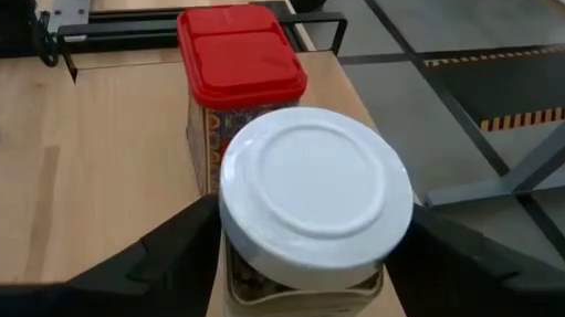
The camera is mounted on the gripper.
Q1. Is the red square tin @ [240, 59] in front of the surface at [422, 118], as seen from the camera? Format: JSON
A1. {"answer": true}

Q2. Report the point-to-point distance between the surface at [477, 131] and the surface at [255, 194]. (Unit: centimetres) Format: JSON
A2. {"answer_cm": 163}

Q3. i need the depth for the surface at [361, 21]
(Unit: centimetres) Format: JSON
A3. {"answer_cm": 188}

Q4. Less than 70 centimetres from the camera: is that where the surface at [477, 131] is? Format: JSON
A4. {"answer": false}

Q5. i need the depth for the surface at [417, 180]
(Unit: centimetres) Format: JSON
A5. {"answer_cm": 128}

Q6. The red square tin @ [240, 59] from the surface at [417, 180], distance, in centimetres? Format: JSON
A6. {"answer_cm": 125}

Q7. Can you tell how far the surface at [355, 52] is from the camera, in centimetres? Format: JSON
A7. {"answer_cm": 171}

